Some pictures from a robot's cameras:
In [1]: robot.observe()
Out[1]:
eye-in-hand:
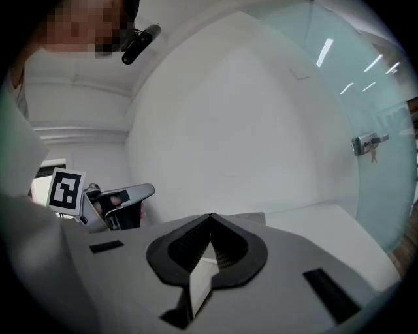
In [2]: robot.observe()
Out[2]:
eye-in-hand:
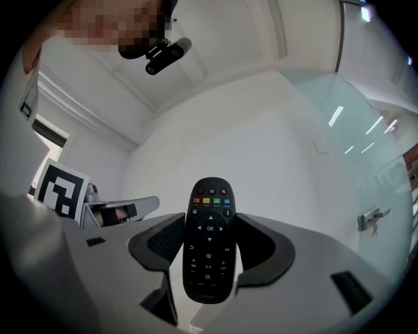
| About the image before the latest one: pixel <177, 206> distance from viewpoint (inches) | 34 |
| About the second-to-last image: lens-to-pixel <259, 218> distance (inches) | 13 |
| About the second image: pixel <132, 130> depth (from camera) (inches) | 56 |
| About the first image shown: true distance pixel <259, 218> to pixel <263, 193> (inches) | 7 |
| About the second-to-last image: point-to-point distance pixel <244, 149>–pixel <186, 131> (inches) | 17 |
